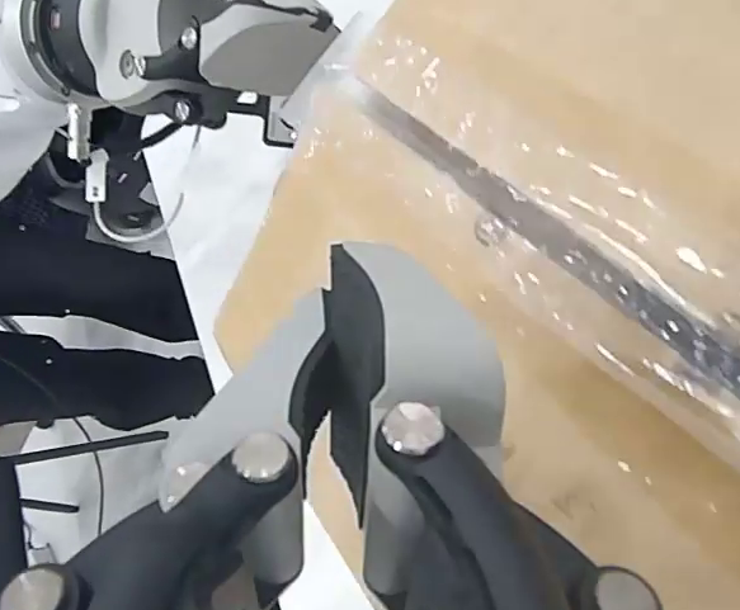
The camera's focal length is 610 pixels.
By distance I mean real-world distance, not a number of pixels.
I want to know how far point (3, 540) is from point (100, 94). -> 114.3 cm.
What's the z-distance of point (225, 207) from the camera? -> 53.8 cm.
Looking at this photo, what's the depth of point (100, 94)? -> 26.9 cm.
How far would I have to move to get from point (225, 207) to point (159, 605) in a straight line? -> 49.8 cm.
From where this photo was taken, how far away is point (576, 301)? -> 13.9 cm.
